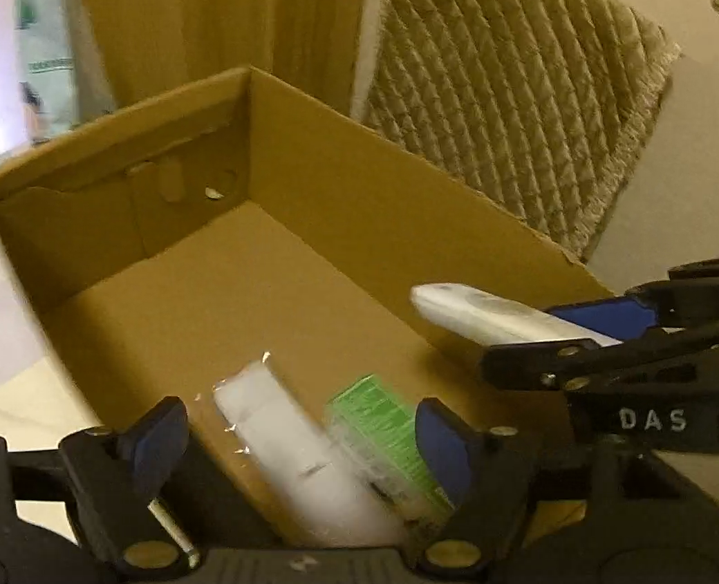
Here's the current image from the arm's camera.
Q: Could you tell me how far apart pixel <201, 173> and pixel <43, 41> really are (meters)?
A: That's roughly 0.162 meters.
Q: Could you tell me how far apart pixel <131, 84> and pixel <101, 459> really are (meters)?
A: That's roughly 0.585 meters.
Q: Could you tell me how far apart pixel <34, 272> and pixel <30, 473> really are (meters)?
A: That's roughly 0.277 meters.
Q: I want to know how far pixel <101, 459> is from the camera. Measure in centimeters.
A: That's 8.2 centimeters.
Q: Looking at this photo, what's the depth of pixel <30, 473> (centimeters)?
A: Around 7.9 centimeters.
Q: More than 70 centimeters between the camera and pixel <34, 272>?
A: No
